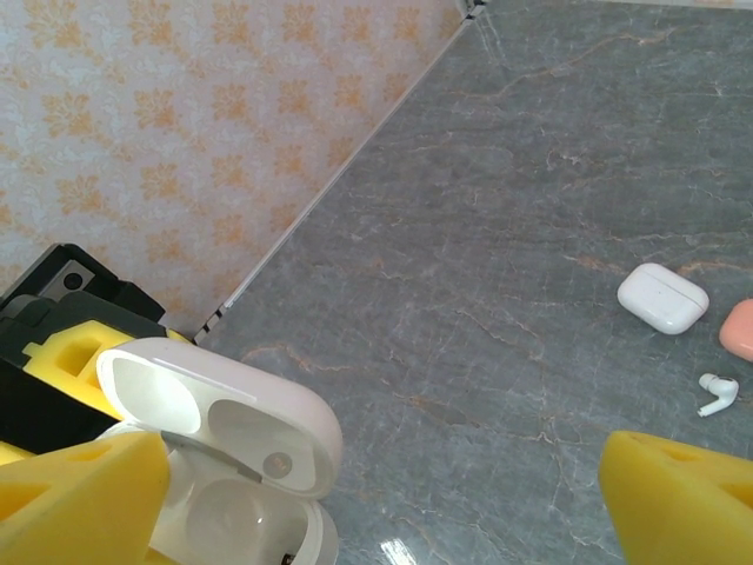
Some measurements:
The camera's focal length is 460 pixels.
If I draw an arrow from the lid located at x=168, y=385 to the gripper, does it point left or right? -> right
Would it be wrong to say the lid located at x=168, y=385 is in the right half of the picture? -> yes
